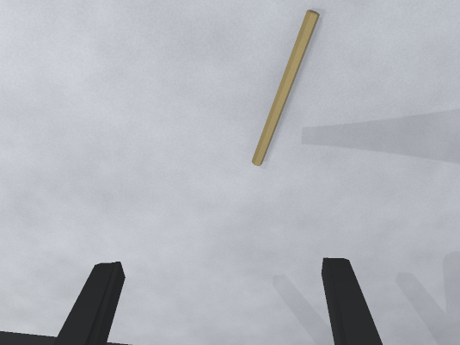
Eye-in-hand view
The driver bit at (285,84) sits 9.0cm from the gripper's fingertips.
Centering the tool tip on the spot at (265,19) calls for a sideways translation of 1.6cm to the right.
The Euclidean distance from the gripper fingertips to the spot at (282,97) is 8.9cm.
The forward distance from the fingertips along the gripper's pointing direction to the spot at (265,19) is 8.7cm.
